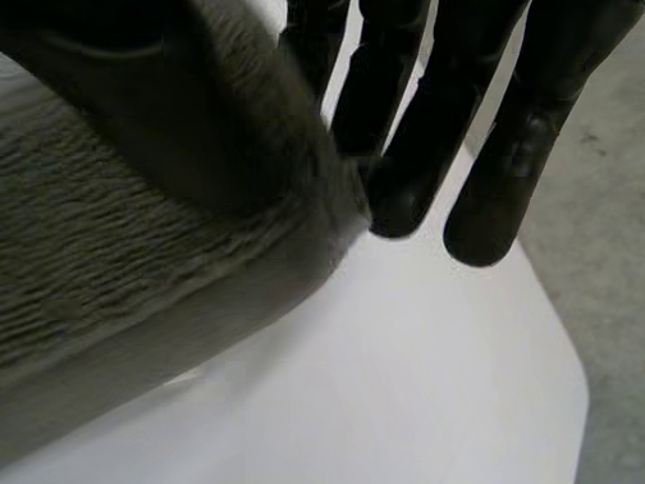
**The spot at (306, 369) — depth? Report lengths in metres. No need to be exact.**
0.23 metres.

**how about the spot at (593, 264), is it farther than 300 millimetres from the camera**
yes

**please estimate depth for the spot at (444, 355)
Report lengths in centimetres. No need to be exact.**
The depth is 33 centimetres.

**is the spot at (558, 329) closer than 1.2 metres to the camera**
yes

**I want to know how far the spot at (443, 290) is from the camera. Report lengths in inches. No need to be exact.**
The camera is 14 inches from the spot at (443, 290).

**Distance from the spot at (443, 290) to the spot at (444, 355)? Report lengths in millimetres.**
Somewhere around 52 millimetres.

